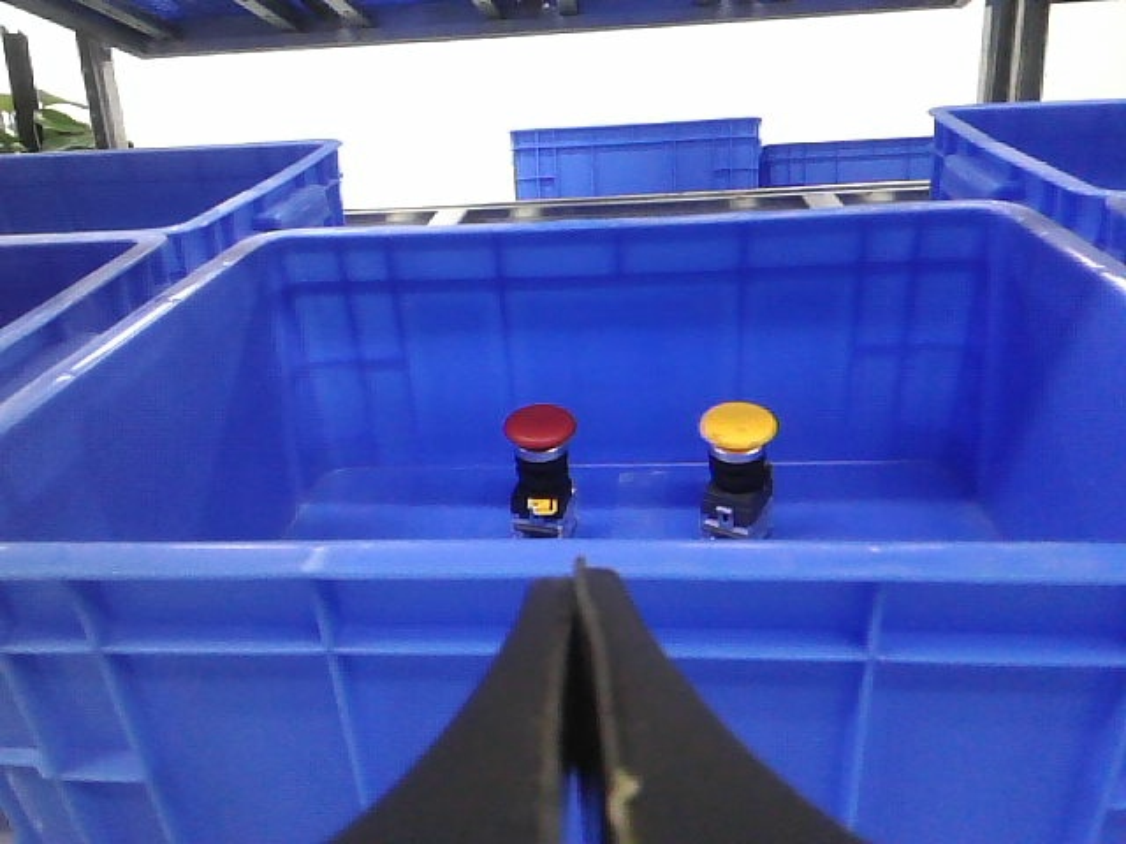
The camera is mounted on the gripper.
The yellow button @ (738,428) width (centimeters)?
3.9cm
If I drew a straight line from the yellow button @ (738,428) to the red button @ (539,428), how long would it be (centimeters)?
10.2cm
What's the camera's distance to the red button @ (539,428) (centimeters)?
45.5cm
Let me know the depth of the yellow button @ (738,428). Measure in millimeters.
441mm
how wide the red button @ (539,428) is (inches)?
1.5in
